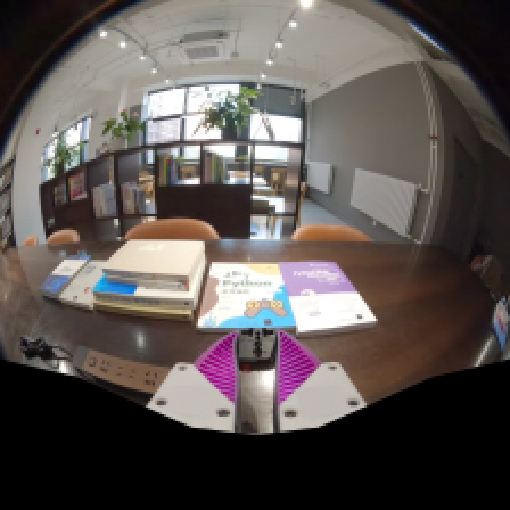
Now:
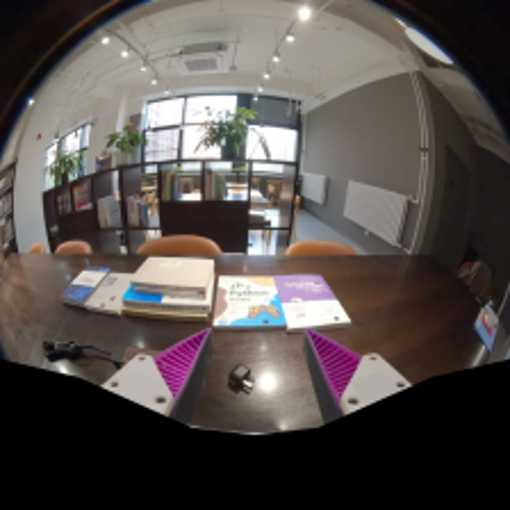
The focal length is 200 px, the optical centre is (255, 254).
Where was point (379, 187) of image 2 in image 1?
[387, 176]
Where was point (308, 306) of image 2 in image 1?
[323, 300]
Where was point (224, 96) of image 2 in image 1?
[226, 85]
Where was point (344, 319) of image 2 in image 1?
[369, 318]
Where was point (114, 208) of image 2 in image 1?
[110, 196]
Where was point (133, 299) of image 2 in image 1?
[103, 290]
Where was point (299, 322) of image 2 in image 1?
[312, 322]
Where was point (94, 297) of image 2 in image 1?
[69, 288]
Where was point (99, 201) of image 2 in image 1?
[94, 190]
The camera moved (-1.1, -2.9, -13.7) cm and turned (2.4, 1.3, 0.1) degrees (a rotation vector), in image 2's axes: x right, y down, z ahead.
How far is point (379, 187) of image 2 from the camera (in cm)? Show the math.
Match in image 1: (387, 176)
Lens distortion: too large to triangulate
Depth by eye ~ 255.0 cm
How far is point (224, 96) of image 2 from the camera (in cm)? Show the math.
Match in image 1: (226, 85)
Lens distortion: too large to triangulate
Depth by eye ~ 452.4 cm
